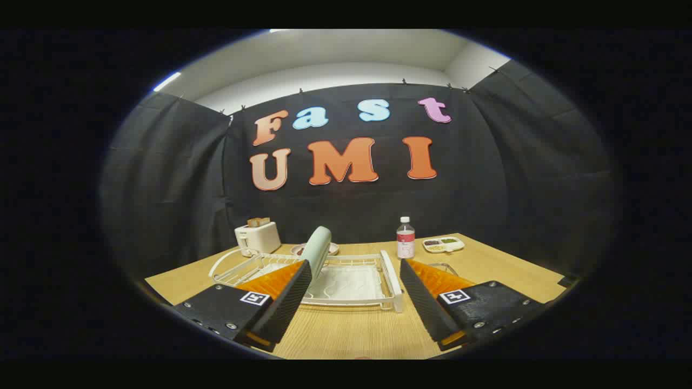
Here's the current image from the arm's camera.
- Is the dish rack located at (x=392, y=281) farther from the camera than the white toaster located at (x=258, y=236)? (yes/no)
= No
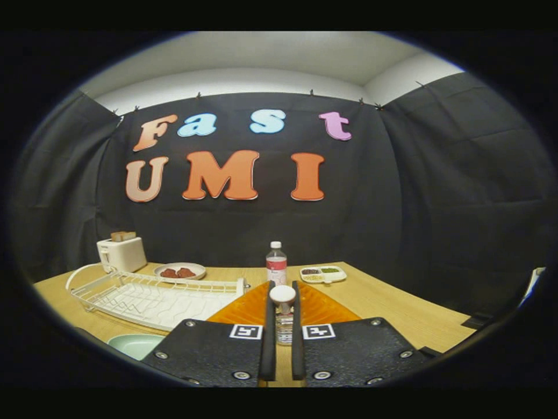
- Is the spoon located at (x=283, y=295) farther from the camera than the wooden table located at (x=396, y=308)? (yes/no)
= No
